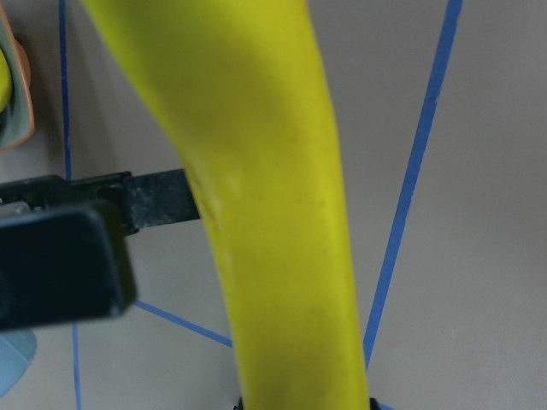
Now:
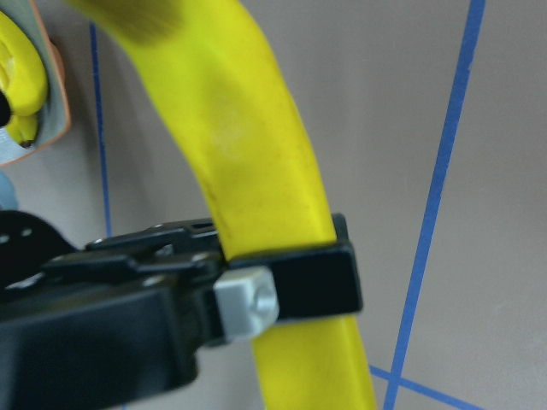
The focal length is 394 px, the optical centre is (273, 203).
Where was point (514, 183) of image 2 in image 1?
[516, 236]
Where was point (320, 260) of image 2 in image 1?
moved
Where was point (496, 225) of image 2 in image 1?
[490, 280]
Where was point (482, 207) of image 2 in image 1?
[477, 260]
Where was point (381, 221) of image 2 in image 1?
[360, 264]
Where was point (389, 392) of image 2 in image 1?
out of view
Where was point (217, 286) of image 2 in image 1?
moved
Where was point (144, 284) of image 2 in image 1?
on the gripper
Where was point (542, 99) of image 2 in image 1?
out of view
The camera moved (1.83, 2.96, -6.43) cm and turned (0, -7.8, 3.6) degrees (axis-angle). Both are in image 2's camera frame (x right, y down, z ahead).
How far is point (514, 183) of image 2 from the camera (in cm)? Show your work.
Same point in image 1: (516, 236)
Lens distortion: small
Corrected for the turn = (516, 236) rotated by (0, 7.8, -3.6) degrees = (599, 221)
Shift in x = 599 - 514 = 85 px
Pixels from centre = 599 - 273 = 326 px
Depth = (focal length * move right - pixels from centre * move ahead) / shift = (394 * 1.83 - 326 * (-6.43)) / 85 = (721.02 - (-2096.18)) / 85 = 2817.2 / 85 = 33.1 cm
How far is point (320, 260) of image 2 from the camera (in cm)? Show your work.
Same point in image 1: it moved, so can't triangulate
Depth ~ 12.3 cm
